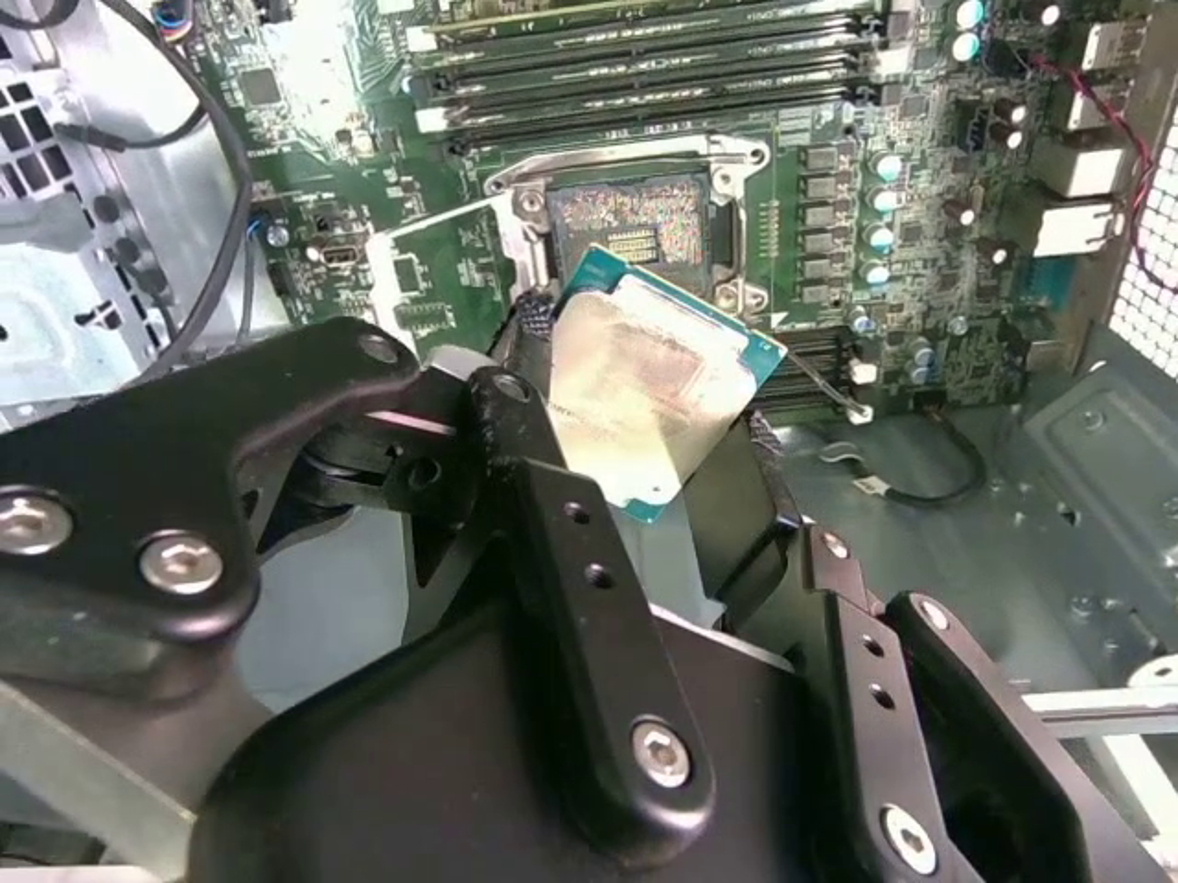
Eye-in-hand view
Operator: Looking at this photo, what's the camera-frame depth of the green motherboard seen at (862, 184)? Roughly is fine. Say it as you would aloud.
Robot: Two hundred sixty-three millimetres.
